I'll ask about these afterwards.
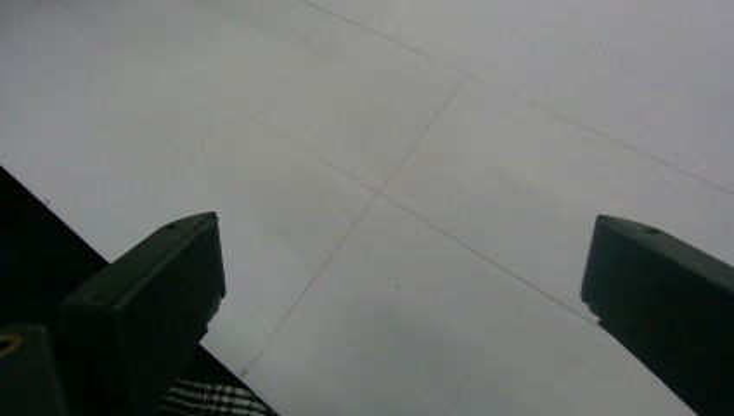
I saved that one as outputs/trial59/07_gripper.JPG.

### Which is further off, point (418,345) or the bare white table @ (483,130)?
The more distant is the bare white table @ (483,130).

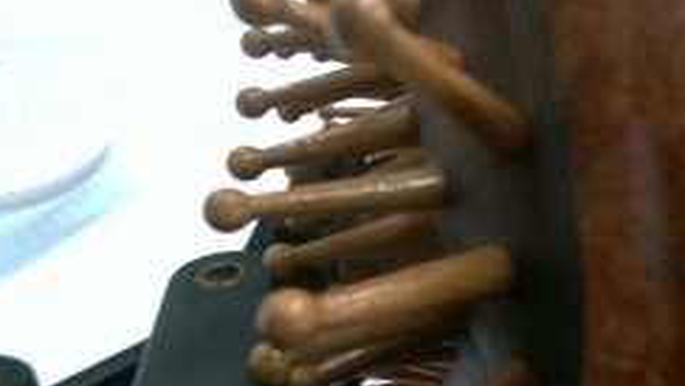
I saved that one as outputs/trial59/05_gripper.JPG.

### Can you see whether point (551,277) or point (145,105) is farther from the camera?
Point (145,105) is the more distant one.

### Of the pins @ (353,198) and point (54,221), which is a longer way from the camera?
Point (54,221) is further away.

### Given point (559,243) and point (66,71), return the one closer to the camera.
Going with point (559,243).

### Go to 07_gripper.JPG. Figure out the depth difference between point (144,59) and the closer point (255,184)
Roughly 4 cm.

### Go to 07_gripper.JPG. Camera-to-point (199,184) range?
21 cm, roughly.

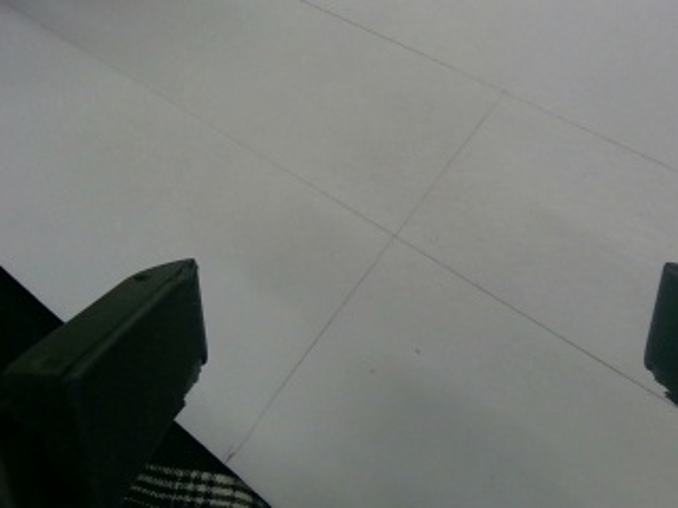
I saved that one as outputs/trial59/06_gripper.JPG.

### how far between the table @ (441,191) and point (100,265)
Roughly 16 cm in a straight line.

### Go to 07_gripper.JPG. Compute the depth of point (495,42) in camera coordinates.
The camera is 23 cm from point (495,42).

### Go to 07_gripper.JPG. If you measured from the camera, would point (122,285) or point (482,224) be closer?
Closer: point (122,285)

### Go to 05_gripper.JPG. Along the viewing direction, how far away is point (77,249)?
Close to 27 cm.

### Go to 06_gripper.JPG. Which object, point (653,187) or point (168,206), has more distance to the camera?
I think point (168,206).

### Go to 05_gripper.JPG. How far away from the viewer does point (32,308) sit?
That's 25 cm.

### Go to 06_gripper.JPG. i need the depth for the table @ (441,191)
Roughly 20 cm.

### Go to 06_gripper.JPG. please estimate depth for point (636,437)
It's about 15 cm away.

